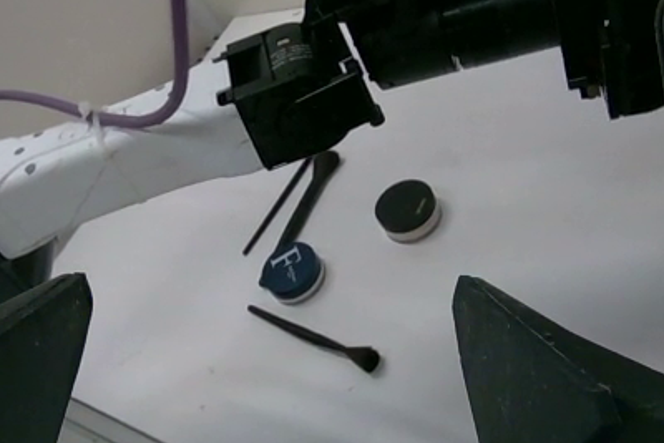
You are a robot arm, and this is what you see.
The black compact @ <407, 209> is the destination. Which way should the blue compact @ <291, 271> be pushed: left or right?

right

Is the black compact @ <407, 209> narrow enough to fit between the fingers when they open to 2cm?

No

